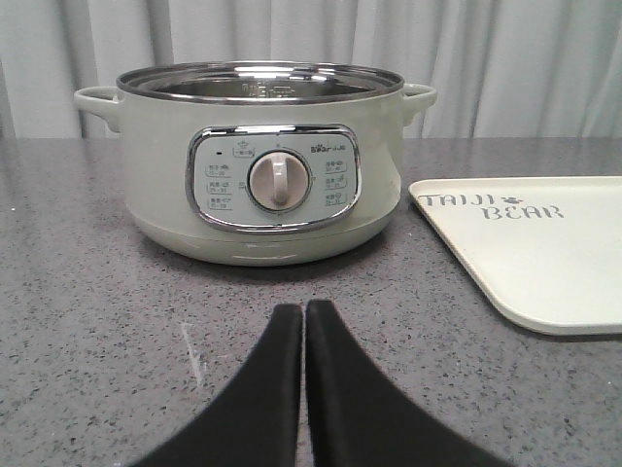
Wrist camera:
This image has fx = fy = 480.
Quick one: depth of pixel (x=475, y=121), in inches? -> About 30.7 in
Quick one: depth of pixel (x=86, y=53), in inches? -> About 28.5 in
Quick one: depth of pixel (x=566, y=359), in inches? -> About 11.2 in
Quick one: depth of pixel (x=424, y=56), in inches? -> About 29.2 in
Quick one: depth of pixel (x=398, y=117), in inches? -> About 14.9 in
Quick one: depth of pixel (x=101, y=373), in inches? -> About 10.7 in
